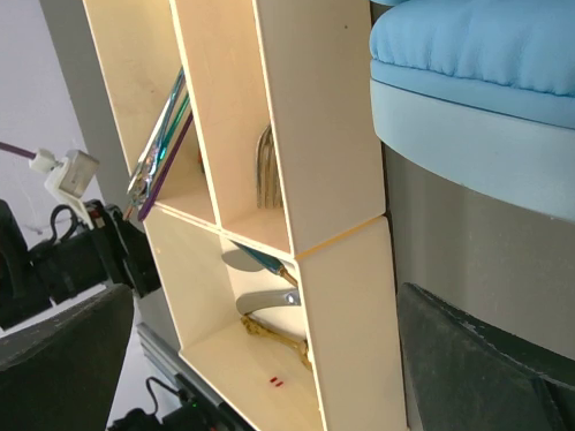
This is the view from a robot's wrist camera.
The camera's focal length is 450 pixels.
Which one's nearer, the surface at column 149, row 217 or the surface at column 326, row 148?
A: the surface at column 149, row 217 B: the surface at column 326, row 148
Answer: B
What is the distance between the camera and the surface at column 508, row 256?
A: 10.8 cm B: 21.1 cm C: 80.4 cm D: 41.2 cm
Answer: B
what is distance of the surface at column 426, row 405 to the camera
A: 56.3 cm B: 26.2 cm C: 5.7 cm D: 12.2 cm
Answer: D
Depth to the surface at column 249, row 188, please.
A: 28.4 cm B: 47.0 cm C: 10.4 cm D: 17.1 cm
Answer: A
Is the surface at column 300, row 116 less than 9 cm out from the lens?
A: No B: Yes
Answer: A
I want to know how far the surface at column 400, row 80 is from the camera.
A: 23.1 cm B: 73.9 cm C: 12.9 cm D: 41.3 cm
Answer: C
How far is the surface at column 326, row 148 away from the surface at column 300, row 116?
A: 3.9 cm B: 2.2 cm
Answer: B
